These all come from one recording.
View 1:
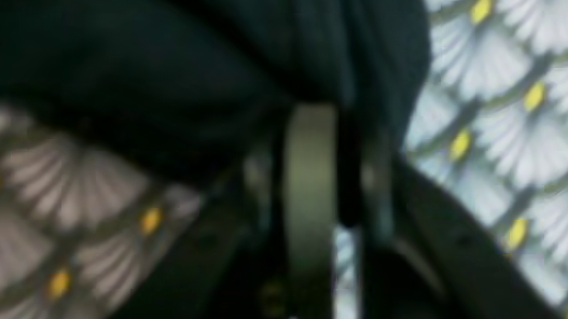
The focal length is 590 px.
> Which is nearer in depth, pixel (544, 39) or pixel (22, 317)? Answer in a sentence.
Depth-wise, of pixel (544, 39) and pixel (22, 317), the nearer is pixel (22, 317).
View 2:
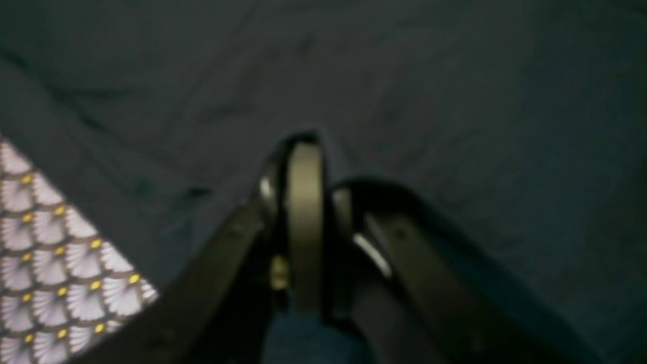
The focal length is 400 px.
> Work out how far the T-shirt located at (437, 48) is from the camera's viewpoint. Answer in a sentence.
Seen from the camera, the T-shirt located at (437, 48) lies at a depth of 23.0 cm.
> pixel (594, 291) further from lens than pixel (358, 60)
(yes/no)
no
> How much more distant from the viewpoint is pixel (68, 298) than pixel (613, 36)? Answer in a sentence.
Measured from the camera, pixel (68, 298) sits behind pixel (613, 36) by 4.2 cm.
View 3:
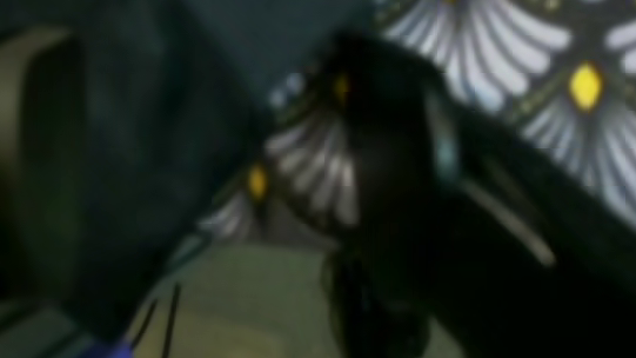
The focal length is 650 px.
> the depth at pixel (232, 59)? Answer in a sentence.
Relative to the camera, pixel (232, 59) sits at a depth of 12.1 cm.
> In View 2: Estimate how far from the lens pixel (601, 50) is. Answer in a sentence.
In camera coordinates, pixel (601, 50) has a depth of 21.3 cm.
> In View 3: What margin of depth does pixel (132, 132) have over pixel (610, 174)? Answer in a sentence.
Subtracting the depth of pixel (610, 174) from that of pixel (132, 132) gives 2.5 cm.
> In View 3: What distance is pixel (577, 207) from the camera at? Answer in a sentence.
The picture puts pixel (577, 207) at a depth of 7.6 cm.
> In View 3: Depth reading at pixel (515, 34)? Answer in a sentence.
The depth at pixel (515, 34) is 10.7 cm.
